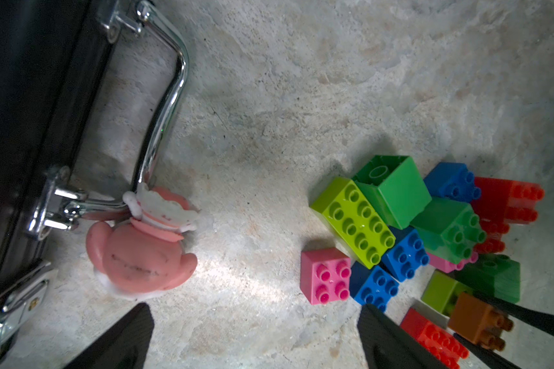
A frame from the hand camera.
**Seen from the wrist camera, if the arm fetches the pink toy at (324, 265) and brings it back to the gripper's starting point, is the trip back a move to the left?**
Yes

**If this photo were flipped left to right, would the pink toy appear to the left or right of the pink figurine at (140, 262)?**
Left

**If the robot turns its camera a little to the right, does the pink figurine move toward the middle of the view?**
No

